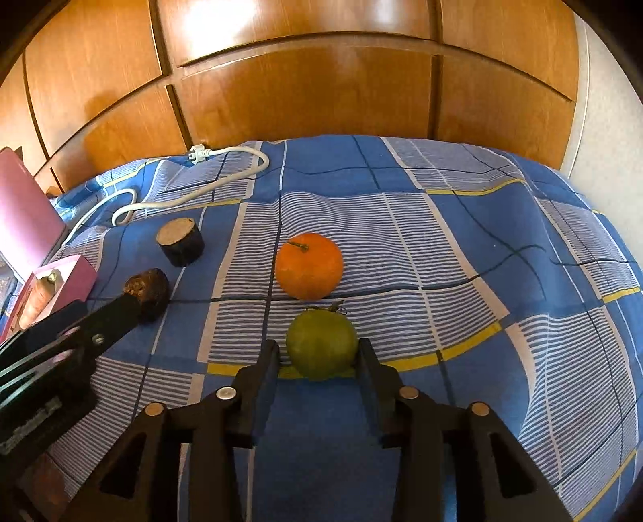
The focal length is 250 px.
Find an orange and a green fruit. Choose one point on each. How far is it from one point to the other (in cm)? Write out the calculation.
Orange: pixel (309, 265), depth ≈ 12.9 cm
Green fruit: pixel (320, 337), depth ≈ 10.4 cm
Gap in the image plane ≈ 3.3 cm
Depth gap = 12.9 − 10.4 = 2.5 cm
Straight-line distance = √(gap in the image plane² + depth gap²) = √(3.3² + 2.5²) = 4.1 cm
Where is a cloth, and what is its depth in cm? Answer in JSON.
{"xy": [485, 280], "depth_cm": 14.0}
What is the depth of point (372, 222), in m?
0.189
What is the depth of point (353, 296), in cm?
14.7
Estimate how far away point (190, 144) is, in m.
0.321
